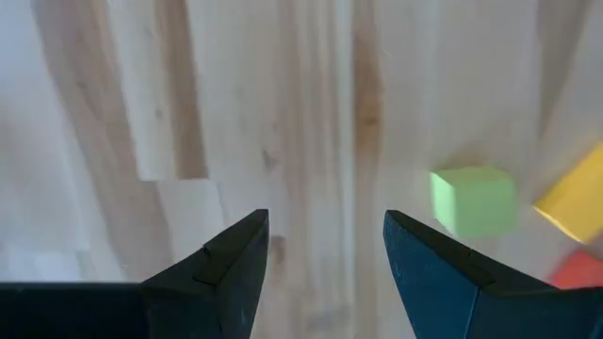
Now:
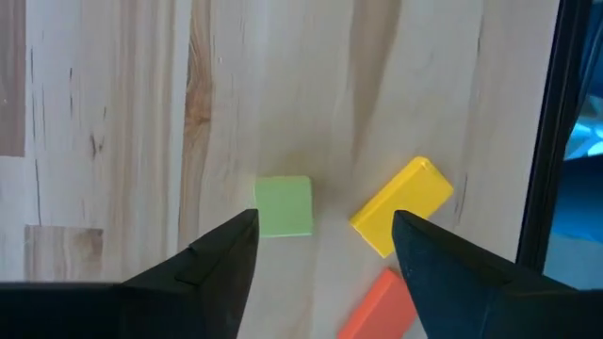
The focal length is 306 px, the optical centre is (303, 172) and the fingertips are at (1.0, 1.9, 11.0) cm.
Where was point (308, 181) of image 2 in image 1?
[505, 174]
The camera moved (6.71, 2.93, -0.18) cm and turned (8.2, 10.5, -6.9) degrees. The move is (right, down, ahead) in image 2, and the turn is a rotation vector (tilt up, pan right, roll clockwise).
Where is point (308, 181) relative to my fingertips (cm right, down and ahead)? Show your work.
Match in image 1: (505, 174)
Lens distortion: small
Without the rotation = (505, 174) rotated by (-8.2, -10.5, 6.9) degrees = (431, 235)
Parallax in x = 431 - 308 = 123 px
Pixels from centre = 431 - 303 = 128 px
Depth = (focal length * move right - pixels from centre * move ahead) / parallax = (306 * 6.71 - 128 * (-0.18)) / 123 = (2053.26 - (-23.04)) / 123 = 2076.3 / 123 = 16.9 cm
Right of the camera = (x - centre x) * depth / focal length = (308 - 303) * 16.9 / 306 = 0.3 cm
Down from the camera = (y - centre y) * depth / focal length = (181 - 172) * 16.9 / 306 = 0.5 cm
From the fingertips = (right, down, depth) - fingertips = (0.3, 0.5, 16.9) - (1.0, 1.9, 11.0) = (-0.7, -1.4, 5.9) cm
Would closing now pinch that exact spot? no
